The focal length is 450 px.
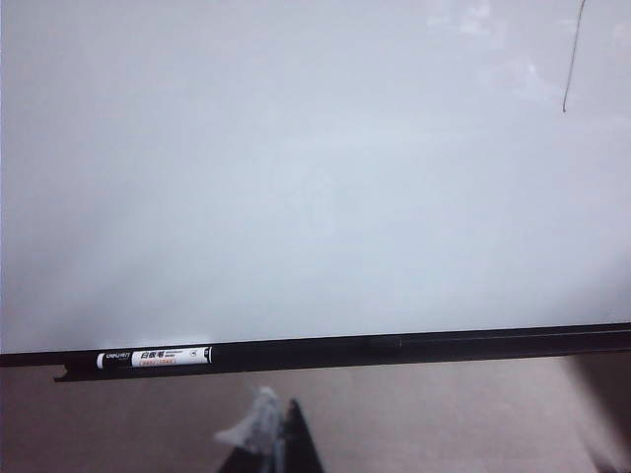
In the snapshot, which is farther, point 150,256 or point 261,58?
point 150,256

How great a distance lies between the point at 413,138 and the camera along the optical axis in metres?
0.363

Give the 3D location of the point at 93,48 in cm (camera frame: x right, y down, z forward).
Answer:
(-16.6, -13.6, 32.4)

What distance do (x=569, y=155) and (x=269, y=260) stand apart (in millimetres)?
273

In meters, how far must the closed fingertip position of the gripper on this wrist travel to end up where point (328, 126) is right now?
0.291

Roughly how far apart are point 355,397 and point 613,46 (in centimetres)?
36.5

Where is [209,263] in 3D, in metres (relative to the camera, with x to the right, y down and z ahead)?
(-0.106, 0.024, 0.413)

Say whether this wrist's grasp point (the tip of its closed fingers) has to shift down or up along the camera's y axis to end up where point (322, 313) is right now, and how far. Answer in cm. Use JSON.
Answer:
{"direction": "down", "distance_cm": 3.8}

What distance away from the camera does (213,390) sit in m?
0.431

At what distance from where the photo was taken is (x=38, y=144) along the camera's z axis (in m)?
0.356

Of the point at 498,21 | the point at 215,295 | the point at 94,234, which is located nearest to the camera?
the point at 498,21

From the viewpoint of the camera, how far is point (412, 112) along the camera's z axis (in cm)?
35.3

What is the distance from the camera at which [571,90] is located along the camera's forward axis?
0.350m

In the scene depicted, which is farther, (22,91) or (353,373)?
(353,373)

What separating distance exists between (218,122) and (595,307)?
0.403 metres

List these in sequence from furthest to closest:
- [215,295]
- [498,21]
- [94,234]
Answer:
[215,295], [94,234], [498,21]

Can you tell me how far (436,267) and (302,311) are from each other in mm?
137

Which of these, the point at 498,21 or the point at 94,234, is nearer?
the point at 498,21

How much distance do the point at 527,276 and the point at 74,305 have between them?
43.5 cm

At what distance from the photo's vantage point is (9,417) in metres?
0.430

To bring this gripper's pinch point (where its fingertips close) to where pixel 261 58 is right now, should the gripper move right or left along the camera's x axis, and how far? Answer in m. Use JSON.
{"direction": "left", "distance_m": 0.036}

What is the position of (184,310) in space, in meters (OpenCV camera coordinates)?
(-0.135, 0.071, 0.437)

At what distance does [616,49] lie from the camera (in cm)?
33.6

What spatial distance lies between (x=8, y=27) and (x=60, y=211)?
0.474ft

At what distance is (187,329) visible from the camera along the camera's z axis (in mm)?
447

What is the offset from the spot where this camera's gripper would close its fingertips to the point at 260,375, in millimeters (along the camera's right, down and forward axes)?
(-52, 96, 338)

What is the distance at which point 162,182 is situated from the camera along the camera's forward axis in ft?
1.230
